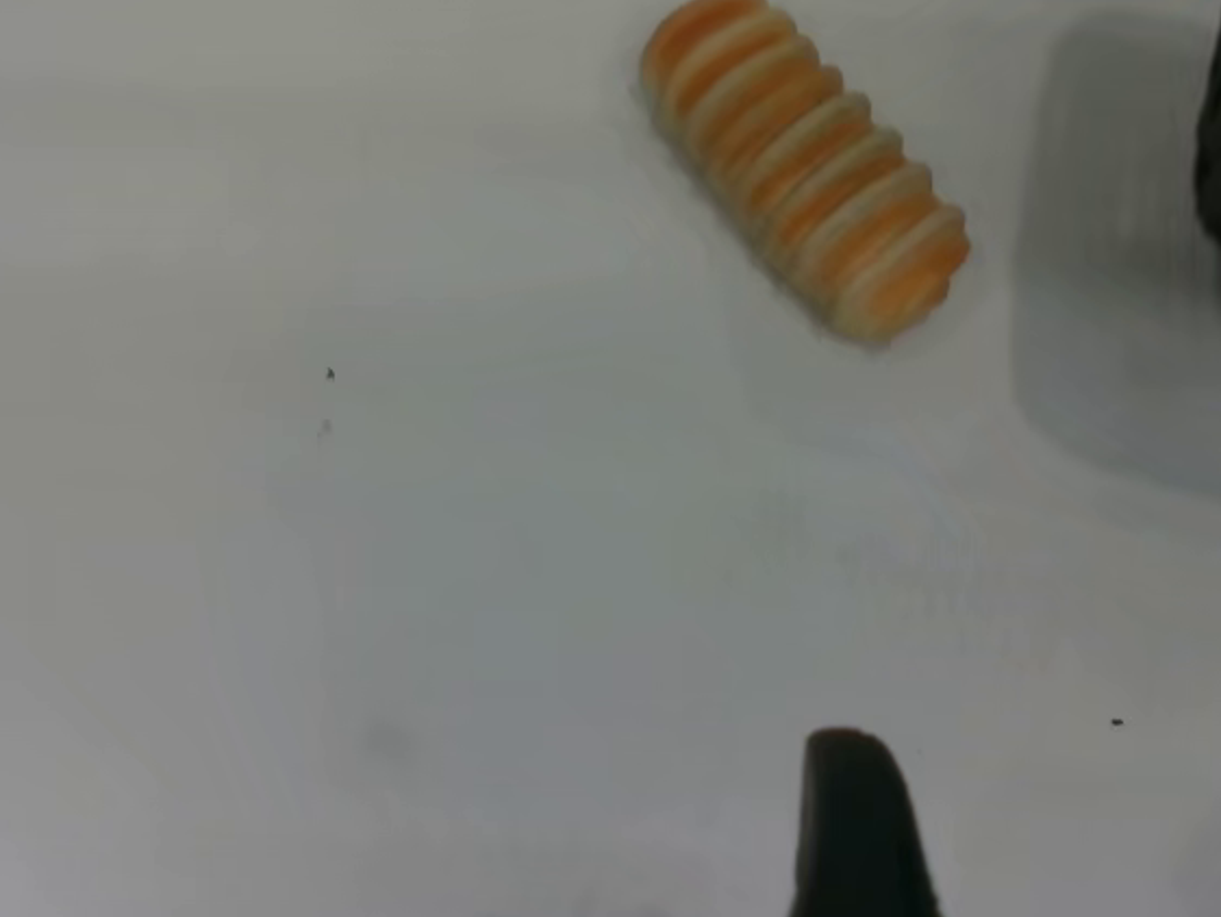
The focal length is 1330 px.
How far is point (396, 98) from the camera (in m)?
0.509
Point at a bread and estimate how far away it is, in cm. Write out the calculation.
Location: (807, 164)
Endpoints: (732, 223), (869, 102)
Size in pixels = √((869 - 732)² + (223 - 102)²) = 183 px
Actual size ≈ 6.4 cm
Depth = focal length · actual size / size in pixels = 1330 · 6.4 / 183 = 46.5 cm
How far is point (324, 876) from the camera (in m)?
0.421
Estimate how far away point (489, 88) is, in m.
0.513
